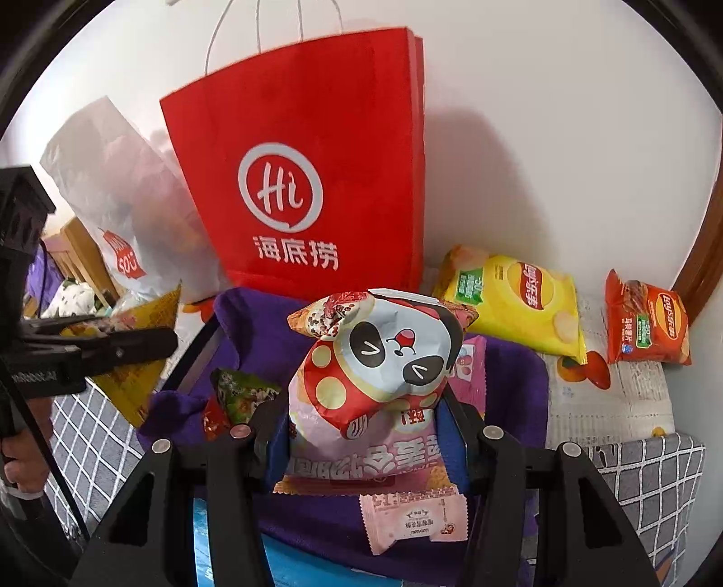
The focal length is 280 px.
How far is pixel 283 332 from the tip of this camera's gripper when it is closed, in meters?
0.188

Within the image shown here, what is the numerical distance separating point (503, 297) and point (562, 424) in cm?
14.3

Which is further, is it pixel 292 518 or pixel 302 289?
pixel 302 289

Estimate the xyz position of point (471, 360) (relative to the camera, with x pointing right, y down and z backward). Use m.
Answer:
(0.075, 0.039, -0.189)

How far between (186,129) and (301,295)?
0.693 feet

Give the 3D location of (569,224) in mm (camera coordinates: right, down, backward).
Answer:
(256, -105, -273)

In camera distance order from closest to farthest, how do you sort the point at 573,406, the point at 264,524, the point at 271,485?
the point at 271,485, the point at 264,524, the point at 573,406

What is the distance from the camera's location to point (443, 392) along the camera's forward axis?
0.097 metres

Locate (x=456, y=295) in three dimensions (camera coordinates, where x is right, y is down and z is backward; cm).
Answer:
(8.7, -1.1, -26.2)

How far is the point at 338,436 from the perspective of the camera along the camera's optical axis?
81 mm

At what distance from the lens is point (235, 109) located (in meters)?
0.155

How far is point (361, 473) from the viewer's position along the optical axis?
85 mm

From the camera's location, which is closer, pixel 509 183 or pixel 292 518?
pixel 292 518

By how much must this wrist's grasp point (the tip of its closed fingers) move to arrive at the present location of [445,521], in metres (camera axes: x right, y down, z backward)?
(0.053, 0.112, -0.016)

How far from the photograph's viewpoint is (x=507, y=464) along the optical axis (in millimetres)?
60

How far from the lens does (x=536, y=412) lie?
0.616ft

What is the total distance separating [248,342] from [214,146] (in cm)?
20.5

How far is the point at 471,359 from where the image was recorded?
0.622 ft

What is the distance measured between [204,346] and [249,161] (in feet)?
0.656

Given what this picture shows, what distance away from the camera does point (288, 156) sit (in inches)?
7.13

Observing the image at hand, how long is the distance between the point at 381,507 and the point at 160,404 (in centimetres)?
22.2

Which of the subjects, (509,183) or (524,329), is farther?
(509,183)

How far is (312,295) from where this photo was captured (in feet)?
0.944

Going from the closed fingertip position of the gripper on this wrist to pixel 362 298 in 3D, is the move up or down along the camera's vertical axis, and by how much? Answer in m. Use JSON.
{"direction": "up", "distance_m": 0.039}

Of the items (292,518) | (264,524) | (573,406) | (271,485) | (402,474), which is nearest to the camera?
(271,485)

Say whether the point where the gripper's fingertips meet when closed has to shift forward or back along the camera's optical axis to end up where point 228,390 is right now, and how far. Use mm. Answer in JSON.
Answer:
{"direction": "forward", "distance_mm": 63}

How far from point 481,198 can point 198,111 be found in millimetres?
311
